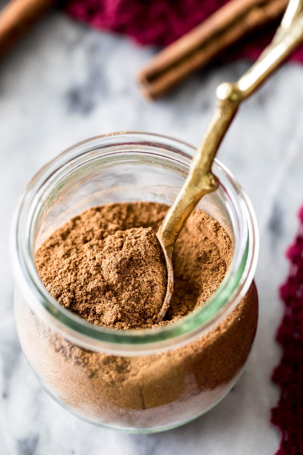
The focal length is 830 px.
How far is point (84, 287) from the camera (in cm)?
22.6
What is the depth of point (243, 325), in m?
0.229
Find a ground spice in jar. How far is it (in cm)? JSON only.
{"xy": [150, 373], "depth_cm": 21.6}
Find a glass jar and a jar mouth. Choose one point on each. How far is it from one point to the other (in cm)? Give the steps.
Glass jar: pixel (141, 355), depth ≈ 21.0 cm
Jar mouth: pixel (129, 337), depth ≈ 20.3 cm
Difference across the image ≈ 0.6 cm
Depth difference = 21.0 − 20.3 = 0.7 cm
Total distance = √(difference across the image² + depth difference²) = √(0.6² + 0.7²) = 0.9 cm
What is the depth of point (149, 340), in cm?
20.3
